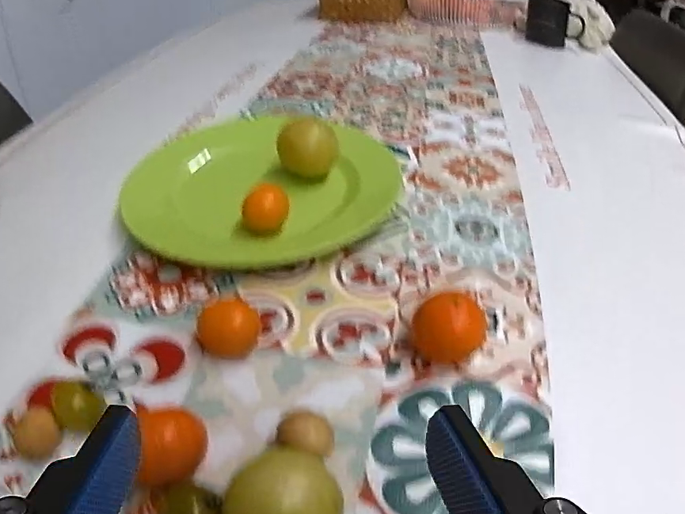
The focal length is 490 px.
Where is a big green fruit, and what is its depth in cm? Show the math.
Location: (305, 142)
Edge pixels: (280, 133), (335, 160)
Size in pixels = √((335 - 280)² + (160 - 133)²) = 61 px
Real size ≈ 4.7 cm
Depth = focal length × real size / size in pixels = 490 × 4.7 / 61 = 37.8 cm
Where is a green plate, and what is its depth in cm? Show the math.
Location: (181, 199)
Edge pixels: (119, 209), (400, 177)
Size in pixels = √((400 - 119)² + (209 - 177)²) = 283 px
Real size ≈ 21.2 cm
Depth = focal length × real size / size in pixels = 490 × 21.2 / 283 = 36.7 cm
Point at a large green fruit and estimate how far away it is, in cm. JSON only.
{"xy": [283, 503], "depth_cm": 16.1}
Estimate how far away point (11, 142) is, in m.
0.532
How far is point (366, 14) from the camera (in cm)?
83.3
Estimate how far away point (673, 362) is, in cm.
22.7
